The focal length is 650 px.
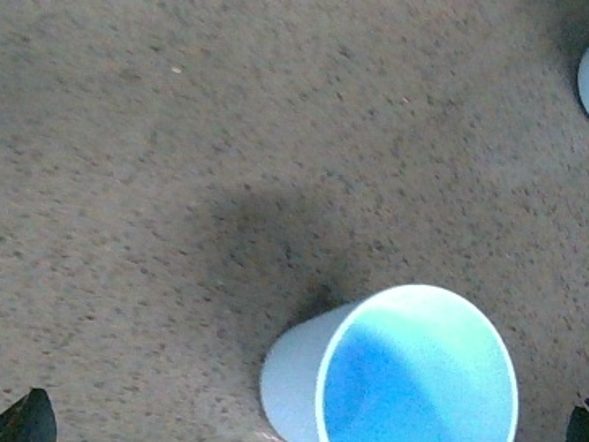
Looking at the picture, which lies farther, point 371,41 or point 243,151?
point 371,41

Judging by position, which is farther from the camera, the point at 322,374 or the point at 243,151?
the point at 243,151

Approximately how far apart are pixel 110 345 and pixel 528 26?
0.917 feet

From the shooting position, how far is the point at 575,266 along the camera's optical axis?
346mm

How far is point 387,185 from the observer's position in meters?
0.314

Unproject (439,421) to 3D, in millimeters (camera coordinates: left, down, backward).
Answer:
(-53, 74, -235)

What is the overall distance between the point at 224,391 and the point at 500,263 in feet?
0.511

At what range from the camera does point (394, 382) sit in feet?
0.868

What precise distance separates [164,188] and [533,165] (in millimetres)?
196

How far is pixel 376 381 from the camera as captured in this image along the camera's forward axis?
27.3cm

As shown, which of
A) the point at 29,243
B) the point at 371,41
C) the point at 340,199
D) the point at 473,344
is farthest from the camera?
the point at 371,41

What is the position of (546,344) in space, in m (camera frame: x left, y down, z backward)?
(-0.126, 0.062, -0.329)

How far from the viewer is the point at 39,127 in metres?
0.259

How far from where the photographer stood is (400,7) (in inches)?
13.40

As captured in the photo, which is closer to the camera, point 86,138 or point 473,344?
point 473,344

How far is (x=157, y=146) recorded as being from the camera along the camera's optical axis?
0.276 m

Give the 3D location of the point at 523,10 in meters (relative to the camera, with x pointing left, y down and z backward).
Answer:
(-0.124, -0.114, -0.372)

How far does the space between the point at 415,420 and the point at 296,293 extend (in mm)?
74

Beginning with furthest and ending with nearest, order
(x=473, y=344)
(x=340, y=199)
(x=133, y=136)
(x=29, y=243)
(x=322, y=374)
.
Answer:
(x=340, y=199), (x=133, y=136), (x=29, y=243), (x=473, y=344), (x=322, y=374)

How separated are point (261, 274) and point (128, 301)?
0.058m

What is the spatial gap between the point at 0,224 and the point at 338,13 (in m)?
0.187

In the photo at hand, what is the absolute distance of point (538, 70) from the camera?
0.366 meters

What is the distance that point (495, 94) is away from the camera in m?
0.351
